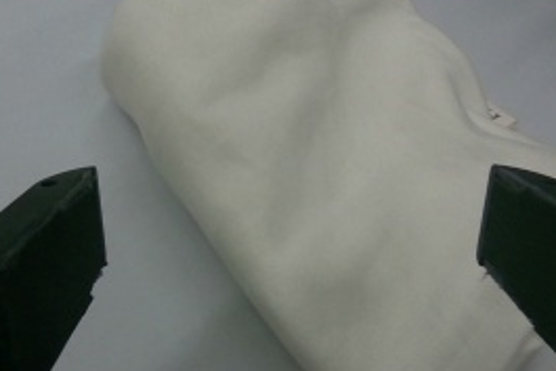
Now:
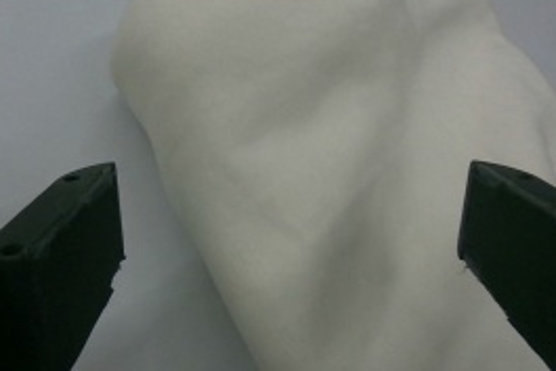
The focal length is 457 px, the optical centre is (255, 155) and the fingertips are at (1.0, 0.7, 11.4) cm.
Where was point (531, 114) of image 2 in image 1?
[443, 70]
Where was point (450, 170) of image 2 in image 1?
[382, 120]
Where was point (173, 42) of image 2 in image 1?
[145, 38]
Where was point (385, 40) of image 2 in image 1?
[312, 22]
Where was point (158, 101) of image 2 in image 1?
[137, 84]
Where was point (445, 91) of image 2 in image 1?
[372, 60]
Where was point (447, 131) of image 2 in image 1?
[376, 89]
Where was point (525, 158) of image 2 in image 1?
[442, 104]
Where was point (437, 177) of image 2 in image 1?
[371, 126]
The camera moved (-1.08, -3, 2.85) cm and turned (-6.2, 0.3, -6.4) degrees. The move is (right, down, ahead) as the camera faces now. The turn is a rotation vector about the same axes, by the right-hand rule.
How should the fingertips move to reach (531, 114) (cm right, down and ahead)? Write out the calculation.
Same point in image 1: (443, 70)
Lens distortion: small
Without the rotation = (443, 70) rotated by (6.2, -0.3, 6.4) degrees = (456, 40)
Shift in x = 456 - 531 = -75 px
Pixels from centre = 456 - 255 = 201 px
Depth = (focal length * move right - pixels from centre * move ahead) / shift = (457 * (-1.08) - 201 * 2.85) / (-75) = (-493.56 - 572.85) / (-75) = -1066.41 / (-75) = 14.2 cm
Right of the camera = (x - centre x) * depth / focal length = (531 - 255) * 14.2 / 457 = 8.6 cm
Down from the camera = (y - centre y) * depth / focal length = (114 - 155) * 14.2 / 457 = -1.3 cm
Offset = (right, down, depth) - fingertips = (8.6, -1.3, 14.2) - (1.0, 0.7, 11.4) = (7.6, -2.0, 2.8) cm
Would the fingertips close on that exact spot? no
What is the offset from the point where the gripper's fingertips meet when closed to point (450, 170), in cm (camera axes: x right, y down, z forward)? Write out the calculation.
Same point in image 1: (382, 120)
Lens distortion: small
Without the rotation = (382, 120) rotated by (6.2, -0.3, 6.4) degrees = (387, 84)
Shift in y = 84 - 170 = -86 px
Pixels from centre = 84 - 155 = -71 px
Depth = (focal length * move down - pixels from centre * move ahead) / shift = (457 * (-3) - (-71) * 2.85) / (-86) = (-1371 - (-202.35)) / (-86) = -1168.65 / (-86) = 13.6 cm
Right of the camera = (x - centre x) * depth / focal length = (450 - 255) * 13.6 / 457 = 5.8 cm
Down from the camera = (y - centre y) * depth / focal length = (170 - 155) * 13.6 / 457 = 0.4 cm
Offset = (right, down, depth) - fingertips = (5.8, 0.4, 13.6) - (1.0, 0.7, 11.4) = (4.8, -0.3, 2.2) cm
Would the fingertips close on that exact spot? no
